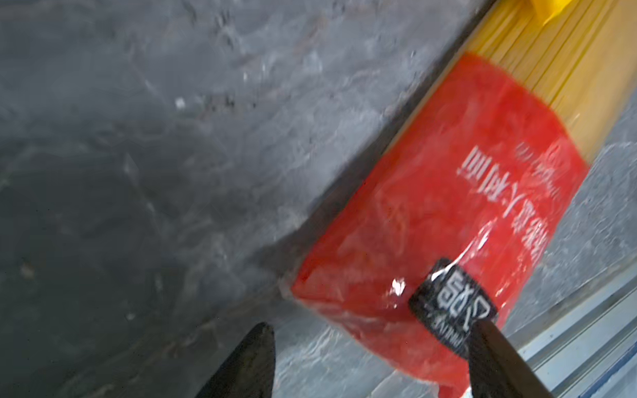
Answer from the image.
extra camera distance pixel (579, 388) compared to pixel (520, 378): 0.136 metres
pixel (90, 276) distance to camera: 0.106 metres
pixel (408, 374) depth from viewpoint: 0.124 metres
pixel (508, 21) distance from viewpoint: 0.119 metres
